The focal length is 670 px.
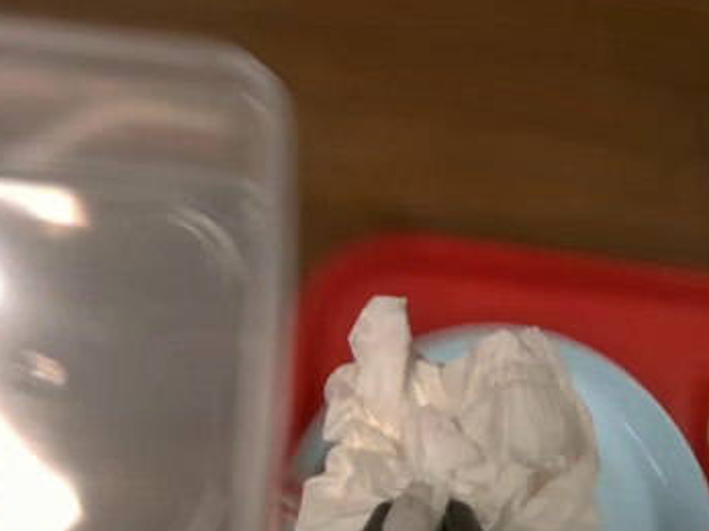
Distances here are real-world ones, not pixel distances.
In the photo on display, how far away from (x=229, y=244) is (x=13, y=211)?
0.09m

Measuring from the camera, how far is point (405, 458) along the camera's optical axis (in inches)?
4.10

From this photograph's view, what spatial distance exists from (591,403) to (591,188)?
0.11 m

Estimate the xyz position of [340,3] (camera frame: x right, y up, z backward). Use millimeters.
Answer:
(-6, 132, -344)

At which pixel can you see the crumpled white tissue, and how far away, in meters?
(450, 433), 0.104 meters

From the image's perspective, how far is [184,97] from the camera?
1.051 ft

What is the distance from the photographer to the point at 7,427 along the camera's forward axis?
0.27 metres

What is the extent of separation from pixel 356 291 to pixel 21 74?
0.579 feet

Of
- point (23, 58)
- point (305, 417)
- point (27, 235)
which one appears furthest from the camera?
point (23, 58)

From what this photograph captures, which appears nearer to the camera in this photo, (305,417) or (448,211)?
(305,417)

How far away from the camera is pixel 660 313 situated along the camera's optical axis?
0.997 feet

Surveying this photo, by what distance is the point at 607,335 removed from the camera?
29.9 cm

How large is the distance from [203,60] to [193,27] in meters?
0.02

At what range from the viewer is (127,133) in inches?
12.17

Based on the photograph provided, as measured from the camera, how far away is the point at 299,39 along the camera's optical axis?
336 millimetres

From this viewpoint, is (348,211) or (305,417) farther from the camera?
(348,211)

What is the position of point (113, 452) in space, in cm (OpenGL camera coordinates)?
(-9.5, -7.5, -27.3)

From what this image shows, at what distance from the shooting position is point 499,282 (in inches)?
11.84
